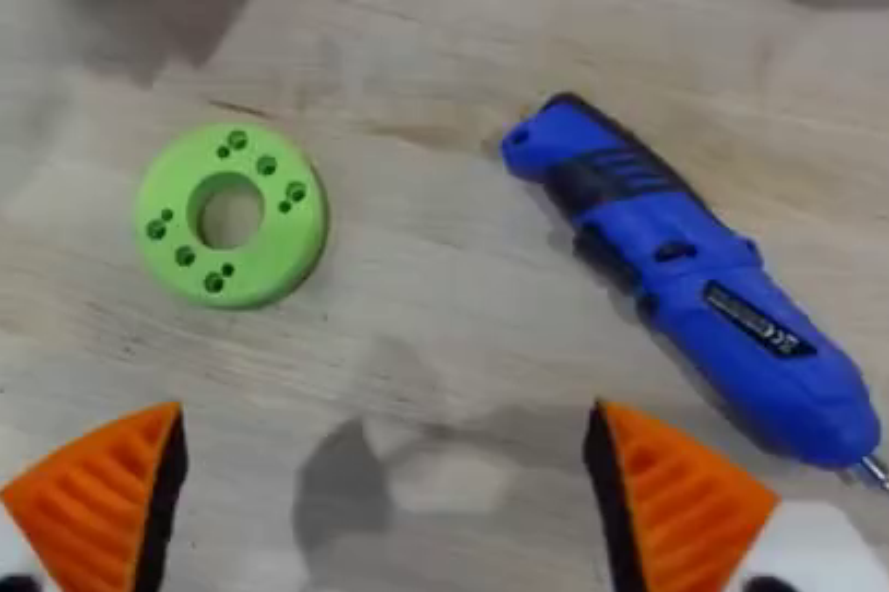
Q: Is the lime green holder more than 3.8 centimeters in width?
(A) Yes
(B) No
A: (A) Yes
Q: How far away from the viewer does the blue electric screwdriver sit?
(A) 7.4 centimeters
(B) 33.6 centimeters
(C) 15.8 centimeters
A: (B) 33.6 centimeters
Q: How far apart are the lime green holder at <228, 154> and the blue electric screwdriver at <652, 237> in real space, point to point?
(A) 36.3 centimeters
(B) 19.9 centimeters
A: (B) 19.9 centimeters
